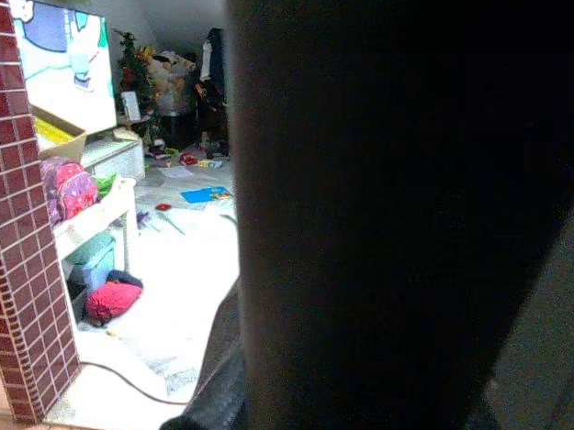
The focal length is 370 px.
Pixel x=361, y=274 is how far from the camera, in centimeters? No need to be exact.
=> Approximately 6 centimeters.
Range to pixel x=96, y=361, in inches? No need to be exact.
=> Approximately 41 inches.
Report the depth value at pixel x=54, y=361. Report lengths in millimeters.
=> Approximately 901 millimeters.
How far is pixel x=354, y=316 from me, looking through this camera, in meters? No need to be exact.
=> Approximately 0.07 meters.
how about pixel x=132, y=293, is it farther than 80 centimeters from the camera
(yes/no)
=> Yes.
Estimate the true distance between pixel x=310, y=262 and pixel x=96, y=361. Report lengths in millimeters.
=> Approximately 1186 millimeters.
